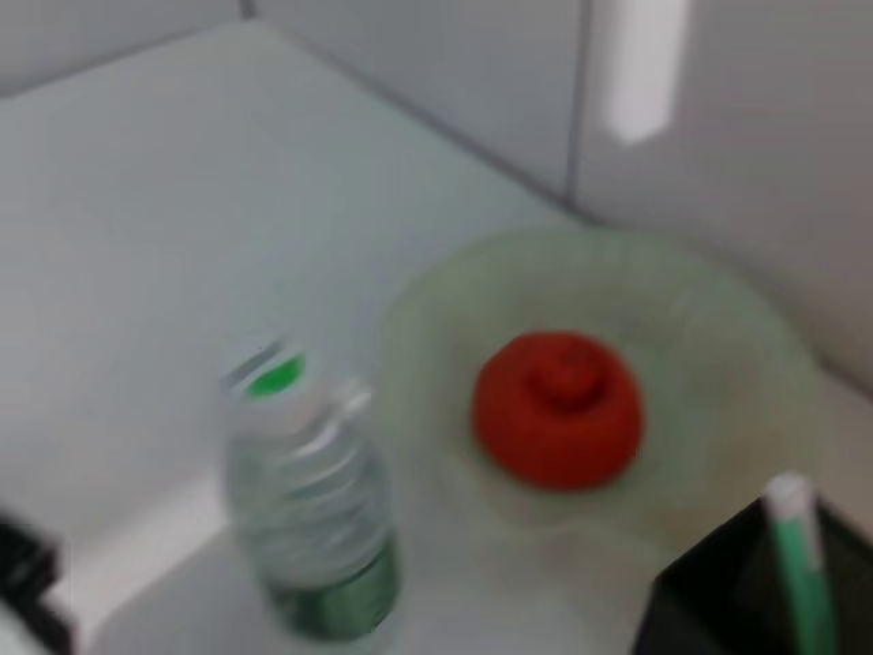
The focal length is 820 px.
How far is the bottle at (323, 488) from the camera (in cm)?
28.0
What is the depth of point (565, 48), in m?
0.51
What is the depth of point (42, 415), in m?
0.46
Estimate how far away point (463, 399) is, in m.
0.45
